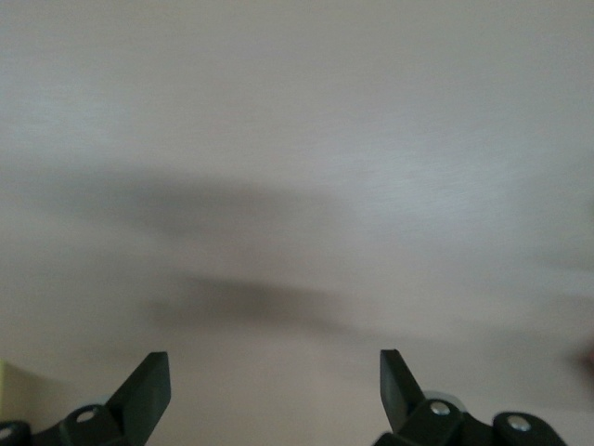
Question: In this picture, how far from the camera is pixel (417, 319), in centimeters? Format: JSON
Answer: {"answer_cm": 25.2}

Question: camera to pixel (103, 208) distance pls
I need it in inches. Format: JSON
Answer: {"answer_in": 9.7}

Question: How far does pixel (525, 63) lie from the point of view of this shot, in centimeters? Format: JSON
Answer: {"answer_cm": 23.6}

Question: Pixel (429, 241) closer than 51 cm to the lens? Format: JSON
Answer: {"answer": true}

